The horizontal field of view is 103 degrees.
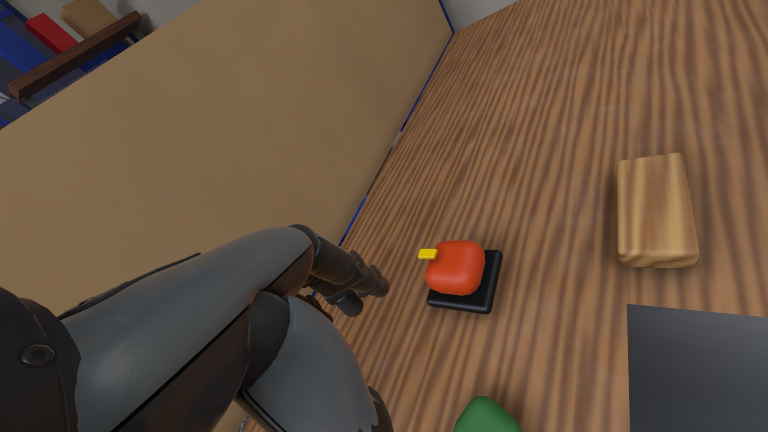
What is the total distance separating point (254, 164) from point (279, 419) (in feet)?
1.68

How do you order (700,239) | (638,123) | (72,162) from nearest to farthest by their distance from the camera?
(700,239) → (72,162) → (638,123)

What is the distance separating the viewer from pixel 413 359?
39.7cm

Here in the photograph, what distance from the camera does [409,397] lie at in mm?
368

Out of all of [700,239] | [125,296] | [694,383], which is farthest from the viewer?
[700,239]

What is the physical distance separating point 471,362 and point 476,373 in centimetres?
1.3

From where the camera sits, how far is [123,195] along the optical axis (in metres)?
0.40

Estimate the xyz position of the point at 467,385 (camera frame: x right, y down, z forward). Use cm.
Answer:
(9.2, 18.7, 34.1)

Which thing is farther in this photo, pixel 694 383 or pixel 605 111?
pixel 605 111

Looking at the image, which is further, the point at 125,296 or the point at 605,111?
the point at 605,111

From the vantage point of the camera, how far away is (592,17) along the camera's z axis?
67.9cm

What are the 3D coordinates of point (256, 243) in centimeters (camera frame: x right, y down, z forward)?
(-4.1, 0.9, 9.9)

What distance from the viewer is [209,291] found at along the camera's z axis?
6.9 centimetres

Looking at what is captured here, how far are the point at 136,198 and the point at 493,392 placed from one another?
1.618 feet

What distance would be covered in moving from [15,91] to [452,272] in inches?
110.98

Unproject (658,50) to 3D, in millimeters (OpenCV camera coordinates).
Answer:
(449, -271, 505)

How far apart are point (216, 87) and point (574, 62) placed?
66.1 cm

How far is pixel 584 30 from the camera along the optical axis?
0.66 m

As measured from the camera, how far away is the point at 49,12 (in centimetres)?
230.7

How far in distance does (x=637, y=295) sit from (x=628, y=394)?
95 millimetres

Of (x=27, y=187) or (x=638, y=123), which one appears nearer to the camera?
(x=27, y=187)

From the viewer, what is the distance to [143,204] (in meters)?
0.41

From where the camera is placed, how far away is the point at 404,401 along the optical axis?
0.37m
